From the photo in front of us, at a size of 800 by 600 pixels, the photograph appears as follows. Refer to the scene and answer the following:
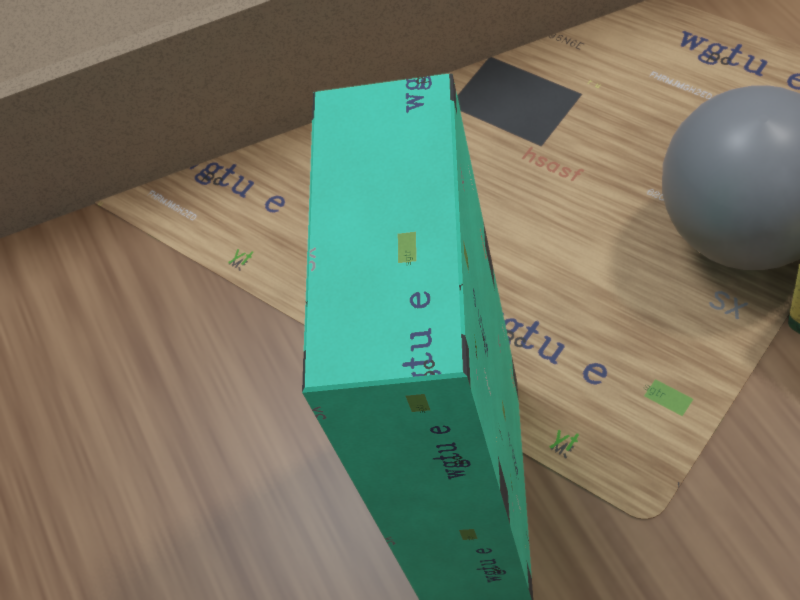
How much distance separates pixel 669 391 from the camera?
41.5 centimetres

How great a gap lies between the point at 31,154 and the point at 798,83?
0.322 metres

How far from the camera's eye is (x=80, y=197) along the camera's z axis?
0.508 meters

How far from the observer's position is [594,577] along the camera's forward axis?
15.17 inches

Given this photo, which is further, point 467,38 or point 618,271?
point 467,38

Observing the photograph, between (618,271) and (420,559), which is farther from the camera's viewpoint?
(618,271)

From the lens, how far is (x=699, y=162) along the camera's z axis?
395 millimetres

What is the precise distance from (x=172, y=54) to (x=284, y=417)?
6.01 inches

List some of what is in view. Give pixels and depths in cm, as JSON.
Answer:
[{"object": "ball", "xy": [738, 178], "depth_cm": 38.6}]

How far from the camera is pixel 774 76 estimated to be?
480mm

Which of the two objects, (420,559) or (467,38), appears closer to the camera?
(420,559)

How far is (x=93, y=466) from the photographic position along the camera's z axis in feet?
1.455

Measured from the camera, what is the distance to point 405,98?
0.284m

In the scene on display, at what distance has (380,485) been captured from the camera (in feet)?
0.954

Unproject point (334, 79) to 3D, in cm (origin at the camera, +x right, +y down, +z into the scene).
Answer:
(-2.9, -9.6, 49.7)

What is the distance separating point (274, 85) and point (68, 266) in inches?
4.70

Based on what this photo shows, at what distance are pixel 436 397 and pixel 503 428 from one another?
86 millimetres

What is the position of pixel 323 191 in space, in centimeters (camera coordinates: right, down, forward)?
(-1.8, -2.6, 27.4)
